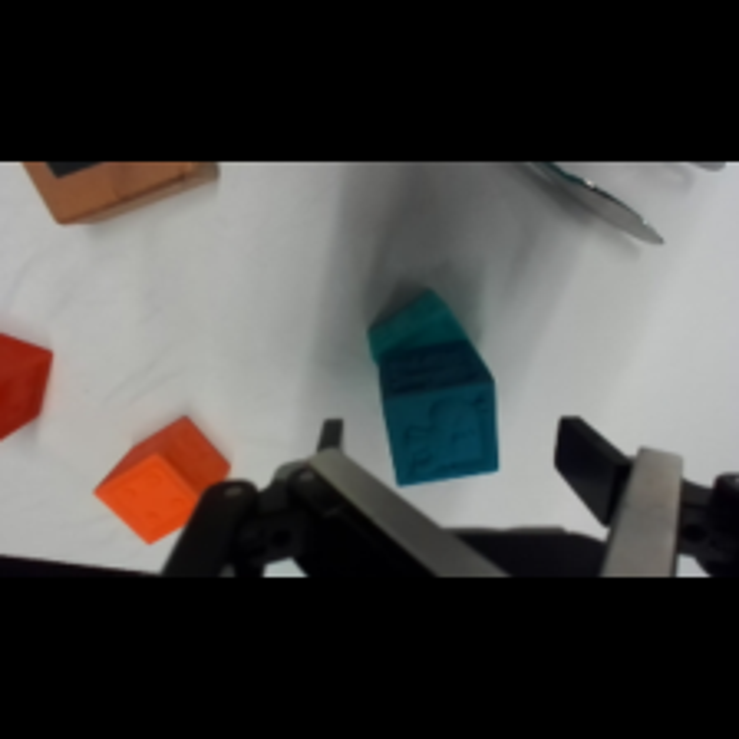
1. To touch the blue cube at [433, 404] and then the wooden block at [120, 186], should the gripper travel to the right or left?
left
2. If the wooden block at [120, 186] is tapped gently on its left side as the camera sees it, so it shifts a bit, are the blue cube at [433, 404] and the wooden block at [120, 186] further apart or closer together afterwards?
closer together
